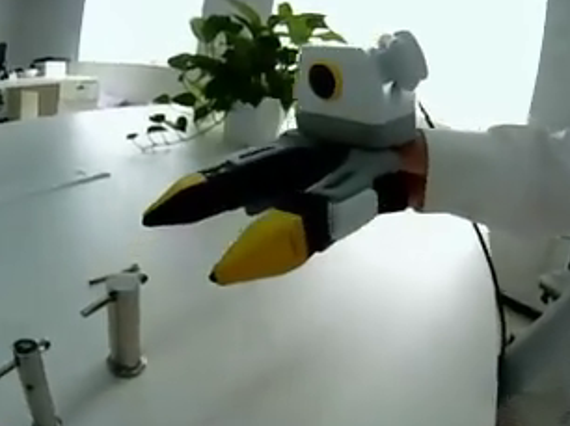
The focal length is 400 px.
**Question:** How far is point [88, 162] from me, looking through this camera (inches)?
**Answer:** I'd say 24.1 inches.

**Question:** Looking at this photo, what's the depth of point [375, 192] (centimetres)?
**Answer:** Roughly 23.4 centimetres from the viewpoint.

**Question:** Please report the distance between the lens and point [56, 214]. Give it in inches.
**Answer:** I'd estimate 16.1 inches.

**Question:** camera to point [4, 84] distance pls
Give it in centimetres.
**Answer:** Estimated at 247.0 centimetres.

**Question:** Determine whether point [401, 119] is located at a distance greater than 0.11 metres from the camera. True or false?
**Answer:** True

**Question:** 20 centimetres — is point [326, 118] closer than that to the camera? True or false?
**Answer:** False

